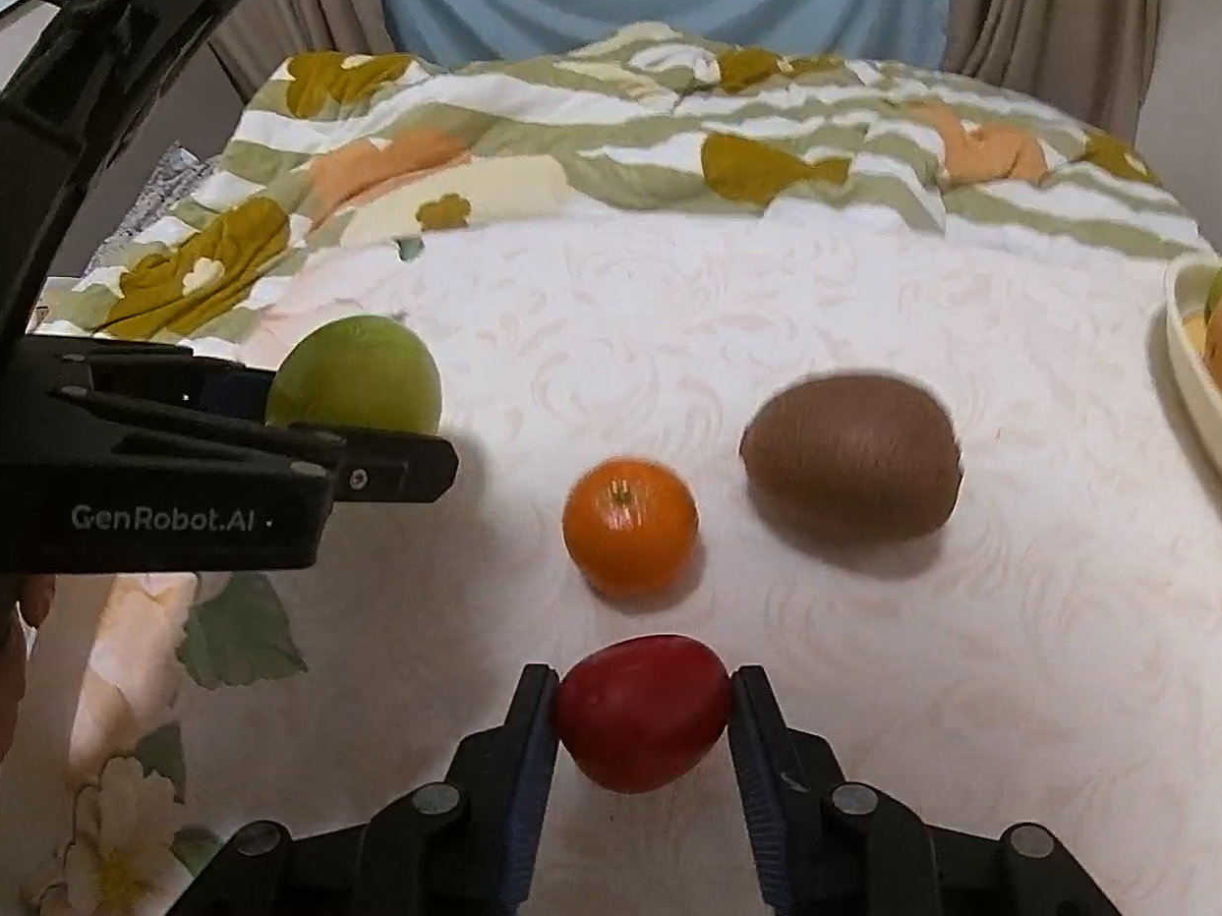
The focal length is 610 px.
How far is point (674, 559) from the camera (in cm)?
15.9
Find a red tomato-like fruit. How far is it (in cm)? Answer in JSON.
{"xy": [640, 707], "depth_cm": 10.7}
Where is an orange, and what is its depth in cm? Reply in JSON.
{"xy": [629, 521], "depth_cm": 15.4}
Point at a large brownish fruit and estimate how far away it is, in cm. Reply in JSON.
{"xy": [847, 454], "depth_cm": 14.8}
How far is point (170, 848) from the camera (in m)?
0.143
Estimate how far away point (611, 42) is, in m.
0.881
